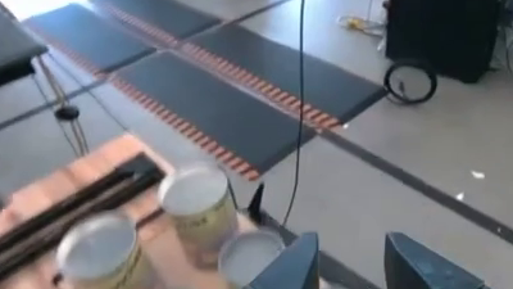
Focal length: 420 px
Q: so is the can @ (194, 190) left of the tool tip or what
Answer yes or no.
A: yes
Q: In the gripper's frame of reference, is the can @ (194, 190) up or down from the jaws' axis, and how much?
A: Go 10.1cm down.
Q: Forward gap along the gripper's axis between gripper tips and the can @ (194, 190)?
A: 28.1cm in the pointing direction.
